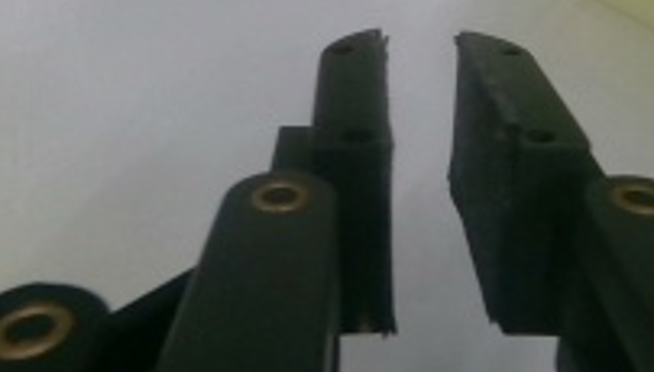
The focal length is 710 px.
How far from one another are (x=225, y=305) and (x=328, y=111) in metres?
0.04

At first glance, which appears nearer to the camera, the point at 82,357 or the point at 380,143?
the point at 82,357

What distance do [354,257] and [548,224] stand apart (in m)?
0.02

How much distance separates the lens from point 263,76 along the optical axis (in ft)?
0.50

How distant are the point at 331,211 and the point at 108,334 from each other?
0.03 metres

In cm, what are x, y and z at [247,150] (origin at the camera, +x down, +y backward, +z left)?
(-0.8, -14.6, 1.6)

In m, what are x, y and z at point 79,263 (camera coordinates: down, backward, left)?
(0.014, -0.139, 0.047)

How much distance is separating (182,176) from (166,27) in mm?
35

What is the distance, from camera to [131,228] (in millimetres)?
141

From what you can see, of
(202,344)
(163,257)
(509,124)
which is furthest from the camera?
(163,257)

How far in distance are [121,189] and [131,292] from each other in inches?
0.82

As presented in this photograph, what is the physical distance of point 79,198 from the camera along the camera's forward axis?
143 millimetres

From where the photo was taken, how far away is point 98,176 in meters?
0.14

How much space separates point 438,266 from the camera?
13.7 cm

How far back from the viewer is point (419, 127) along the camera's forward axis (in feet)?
0.48

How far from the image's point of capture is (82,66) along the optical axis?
6.00 inches

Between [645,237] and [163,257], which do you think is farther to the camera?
[163,257]

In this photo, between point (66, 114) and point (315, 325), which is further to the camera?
point (66, 114)

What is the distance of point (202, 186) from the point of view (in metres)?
0.14

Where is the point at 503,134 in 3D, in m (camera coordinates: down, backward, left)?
(-0.006, -0.086, -0.022)

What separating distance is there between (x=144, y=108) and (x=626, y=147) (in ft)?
0.33

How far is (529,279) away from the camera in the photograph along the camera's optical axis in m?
0.09

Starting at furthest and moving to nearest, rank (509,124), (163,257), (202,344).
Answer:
(163,257), (509,124), (202,344)
